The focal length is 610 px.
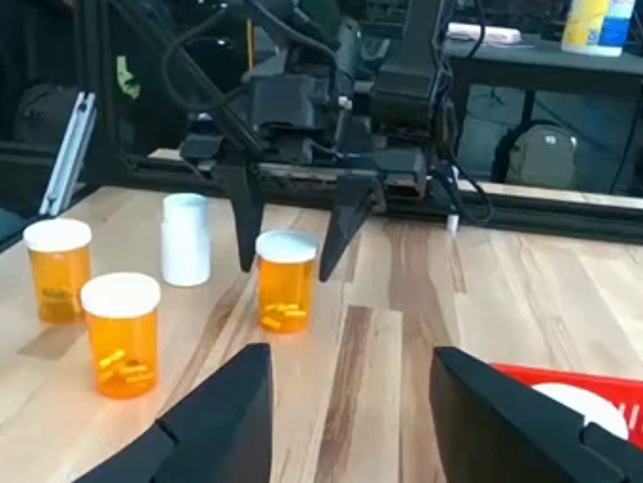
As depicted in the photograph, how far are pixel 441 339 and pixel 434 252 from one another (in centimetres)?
17.0

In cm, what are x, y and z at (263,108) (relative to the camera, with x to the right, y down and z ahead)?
(-3.8, -8.7, 40.9)

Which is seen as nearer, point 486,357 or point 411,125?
point 486,357

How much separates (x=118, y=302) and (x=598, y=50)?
3.643 ft

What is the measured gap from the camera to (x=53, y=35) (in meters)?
0.87

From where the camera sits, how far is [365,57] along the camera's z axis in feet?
1.57

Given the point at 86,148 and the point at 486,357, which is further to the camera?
the point at 86,148

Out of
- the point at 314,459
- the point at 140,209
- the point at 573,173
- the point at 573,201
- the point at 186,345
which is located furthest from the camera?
the point at 573,173

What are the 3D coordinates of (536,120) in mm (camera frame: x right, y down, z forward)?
(1169, -658, 3413)

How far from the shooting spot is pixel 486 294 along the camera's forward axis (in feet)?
1.78

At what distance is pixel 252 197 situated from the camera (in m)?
0.46

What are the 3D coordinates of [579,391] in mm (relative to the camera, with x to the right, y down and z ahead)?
(123, 72, 294)

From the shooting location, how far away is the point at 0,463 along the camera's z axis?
31.1 centimetres

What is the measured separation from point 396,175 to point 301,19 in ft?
0.40

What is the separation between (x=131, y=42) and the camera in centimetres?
70.2

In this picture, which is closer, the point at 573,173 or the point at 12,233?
the point at 12,233

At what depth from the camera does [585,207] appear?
0.74 m

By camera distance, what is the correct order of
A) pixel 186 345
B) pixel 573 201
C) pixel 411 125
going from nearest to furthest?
pixel 186 345 < pixel 411 125 < pixel 573 201

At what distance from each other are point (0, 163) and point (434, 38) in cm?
54.8

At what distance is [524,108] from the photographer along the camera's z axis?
3452mm

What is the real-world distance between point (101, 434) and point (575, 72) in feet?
3.52

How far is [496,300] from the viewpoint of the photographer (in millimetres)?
533

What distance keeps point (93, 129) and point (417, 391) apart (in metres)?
0.50
